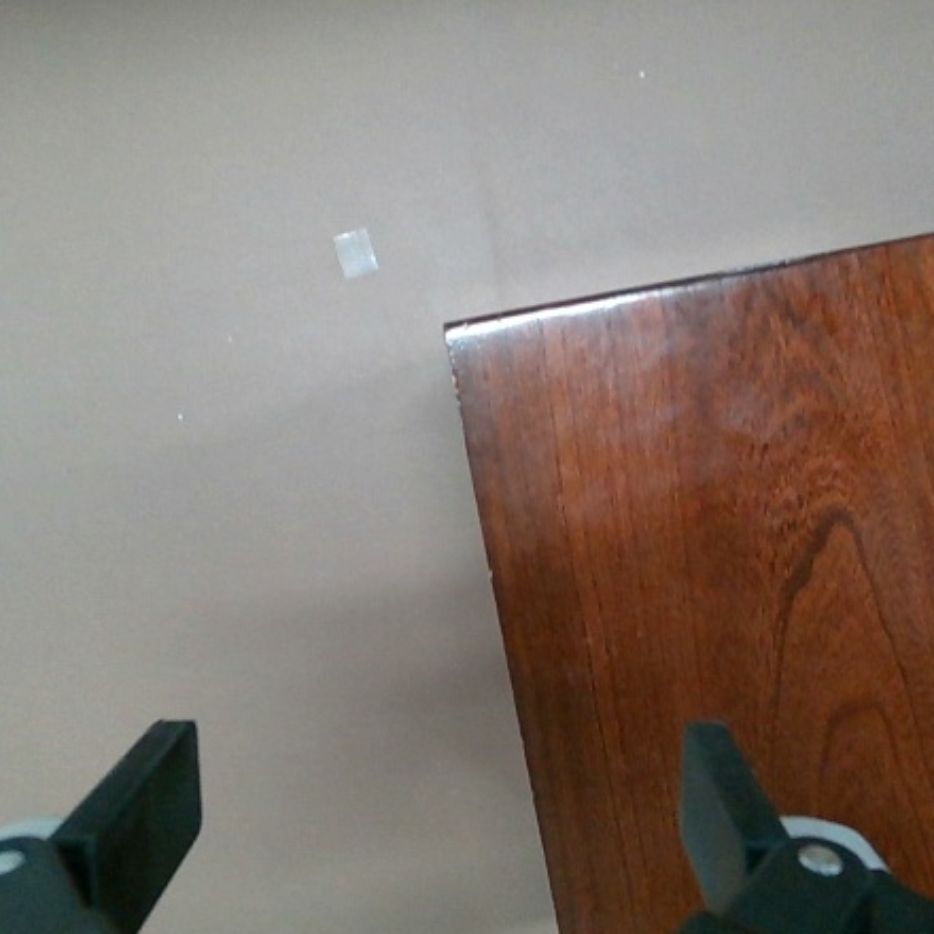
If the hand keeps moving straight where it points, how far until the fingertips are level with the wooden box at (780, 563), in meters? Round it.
0.20 m forward.
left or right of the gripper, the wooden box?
I'd say right.
